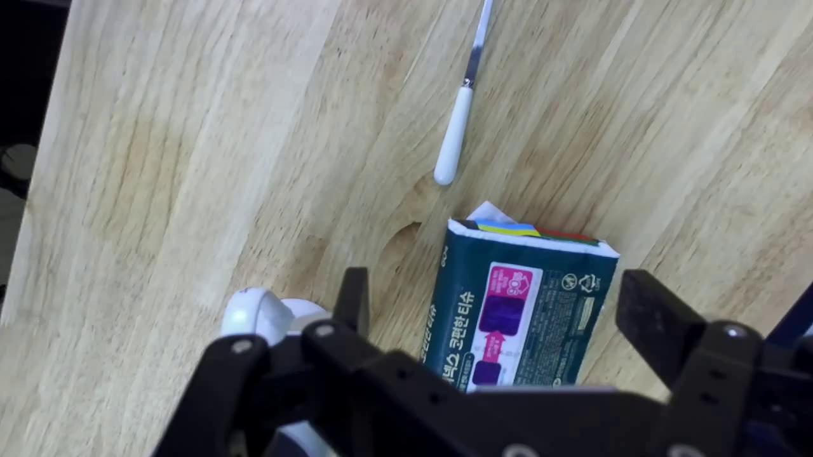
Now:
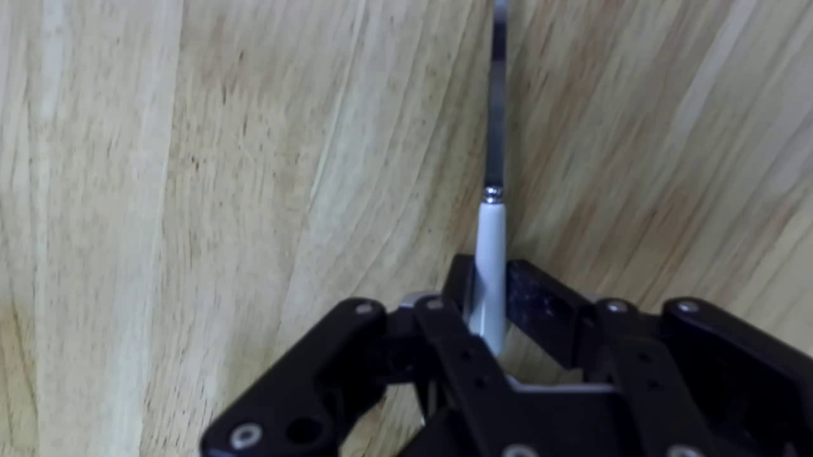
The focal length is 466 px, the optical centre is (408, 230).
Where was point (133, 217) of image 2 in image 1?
[288, 82]
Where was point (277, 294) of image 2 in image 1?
[368, 144]
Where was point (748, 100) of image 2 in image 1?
[634, 57]
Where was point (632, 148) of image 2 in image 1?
[579, 75]
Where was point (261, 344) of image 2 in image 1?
[349, 179]
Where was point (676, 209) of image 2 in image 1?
[597, 113]
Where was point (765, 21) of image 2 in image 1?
[643, 19]
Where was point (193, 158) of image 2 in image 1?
[338, 49]
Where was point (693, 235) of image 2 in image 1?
[604, 128]
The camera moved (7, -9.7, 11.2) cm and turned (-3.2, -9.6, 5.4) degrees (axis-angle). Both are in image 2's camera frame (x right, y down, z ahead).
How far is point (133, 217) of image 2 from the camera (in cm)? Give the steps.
In image 1: (288, 82)
Lens distortion: small
Corrected for the turn = (288, 82) rotated by (3.2, 9.6, -5.4) degrees = (353, 66)
Parallax in x = 353 - 133 = 220 px
Pixels from centre = 353 - 408 = -55 px
Depth = (focal length * move right - pixels from centre * move ahead) / parallax = (466 * 7 - (-55) * 11.2) / 220 = (3262 - (-616)) / 220 = 3878 / 220 = 17.6 cm
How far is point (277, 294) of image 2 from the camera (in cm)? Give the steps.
In image 1: (368, 144)
Lens distortion: small
Corrected for the turn = (368, 144) rotated by (3.2, 9.6, -5.4) degrees = (437, 117)
Parallax in y = 117 - 294 = -177 px
Pixels from centre = 117 - 230 = -113 px
Depth = (focal length * move down - pixels from centre * move ahead) / parallax = (466 * (-9.7) - (-113) * 11.2) / (-177) = (-4520.2 - (-1265.6)) / (-177) = -3254.6 / (-177) = 18.4 cm
